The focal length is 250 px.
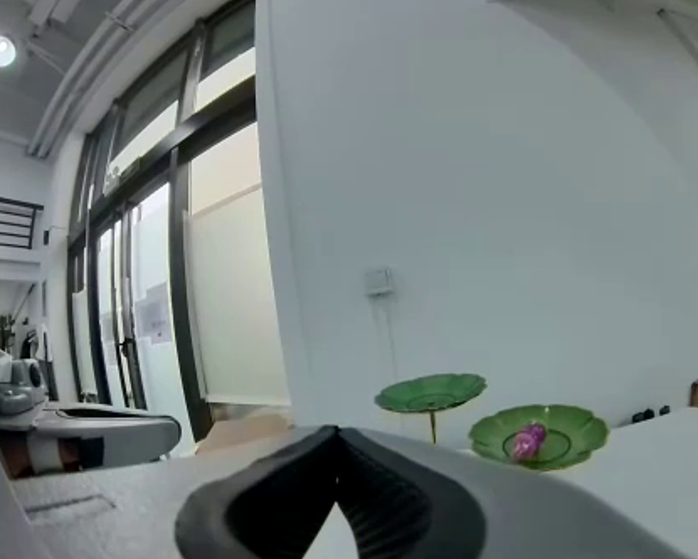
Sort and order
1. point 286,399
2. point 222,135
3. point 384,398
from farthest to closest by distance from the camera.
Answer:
point 222,135
point 286,399
point 384,398

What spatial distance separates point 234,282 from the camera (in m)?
1.359

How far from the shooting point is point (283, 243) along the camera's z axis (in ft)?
2.911

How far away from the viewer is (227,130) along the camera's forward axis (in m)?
1.523

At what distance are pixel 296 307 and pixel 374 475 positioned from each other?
800mm

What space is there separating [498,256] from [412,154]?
42.5 cm

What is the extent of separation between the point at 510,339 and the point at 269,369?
109.1cm

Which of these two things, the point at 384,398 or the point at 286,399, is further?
the point at 286,399

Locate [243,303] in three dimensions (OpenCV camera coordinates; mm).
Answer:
(-583, 129, 1323)

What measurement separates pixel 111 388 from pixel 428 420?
2784 millimetres

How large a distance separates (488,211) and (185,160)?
78.01 inches

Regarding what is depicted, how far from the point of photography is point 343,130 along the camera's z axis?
0.881 metres

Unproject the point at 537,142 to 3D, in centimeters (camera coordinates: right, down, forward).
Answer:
(61.1, -45.3, 68.3)

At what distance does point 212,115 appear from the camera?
4.730 ft

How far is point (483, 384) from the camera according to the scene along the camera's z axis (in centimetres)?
32.7

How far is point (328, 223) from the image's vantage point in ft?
2.831

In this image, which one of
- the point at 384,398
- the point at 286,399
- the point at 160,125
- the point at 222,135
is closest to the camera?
the point at 384,398

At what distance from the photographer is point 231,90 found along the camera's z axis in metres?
1.409

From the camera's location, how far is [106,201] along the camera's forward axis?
184.6cm

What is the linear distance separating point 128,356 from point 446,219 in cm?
238.4

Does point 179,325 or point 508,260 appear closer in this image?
point 508,260

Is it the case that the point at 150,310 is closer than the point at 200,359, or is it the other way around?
the point at 200,359

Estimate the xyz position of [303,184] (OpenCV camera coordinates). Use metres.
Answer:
(-0.164, -0.353, 0.908)
